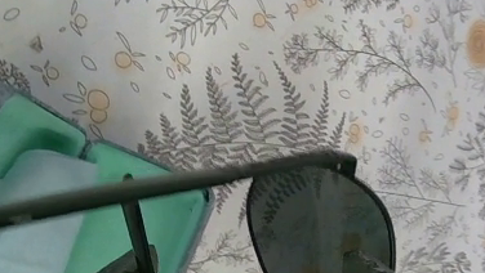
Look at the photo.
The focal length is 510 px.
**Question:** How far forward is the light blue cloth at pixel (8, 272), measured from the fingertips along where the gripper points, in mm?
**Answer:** 33 mm

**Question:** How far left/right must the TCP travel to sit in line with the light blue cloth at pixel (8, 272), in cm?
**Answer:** 10.6 cm left

